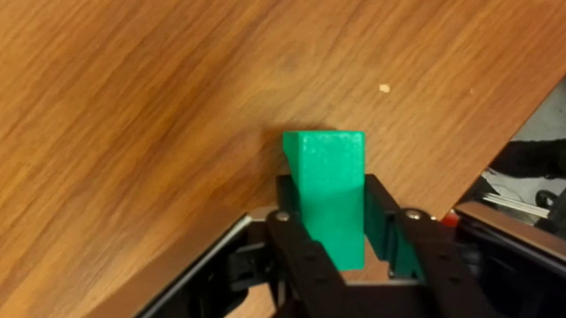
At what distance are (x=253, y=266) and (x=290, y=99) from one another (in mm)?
96

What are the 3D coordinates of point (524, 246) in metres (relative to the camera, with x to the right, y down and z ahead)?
(0.070, 0.026, 0.111)

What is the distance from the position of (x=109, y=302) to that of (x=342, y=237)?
104 mm

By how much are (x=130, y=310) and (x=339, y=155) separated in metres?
0.105

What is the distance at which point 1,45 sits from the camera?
0.520 feet

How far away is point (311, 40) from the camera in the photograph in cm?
18.7

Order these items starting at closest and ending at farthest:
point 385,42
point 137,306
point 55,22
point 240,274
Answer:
point 137,306
point 240,274
point 55,22
point 385,42

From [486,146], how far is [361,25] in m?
0.100

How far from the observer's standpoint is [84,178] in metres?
0.171

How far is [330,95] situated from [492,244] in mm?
105

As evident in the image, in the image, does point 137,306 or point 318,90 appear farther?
point 318,90

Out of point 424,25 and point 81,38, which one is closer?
point 81,38

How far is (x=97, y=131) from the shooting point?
0.170m

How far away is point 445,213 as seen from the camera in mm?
213

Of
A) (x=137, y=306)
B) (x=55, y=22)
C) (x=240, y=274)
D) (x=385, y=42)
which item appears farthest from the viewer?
(x=385, y=42)

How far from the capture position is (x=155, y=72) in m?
0.173

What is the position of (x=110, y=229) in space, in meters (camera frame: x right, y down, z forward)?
(-0.084, 0.034, 0.176)

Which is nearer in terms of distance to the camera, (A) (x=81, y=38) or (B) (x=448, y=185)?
(A) (x=81, y=38)

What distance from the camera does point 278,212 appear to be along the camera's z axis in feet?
0.424

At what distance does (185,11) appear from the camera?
0.173 metres

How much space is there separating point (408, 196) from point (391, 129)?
1.53 inches

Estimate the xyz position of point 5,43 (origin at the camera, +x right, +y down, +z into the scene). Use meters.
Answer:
(-0.123, -0.051, 0.159)

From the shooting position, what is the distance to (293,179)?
0.549 ft
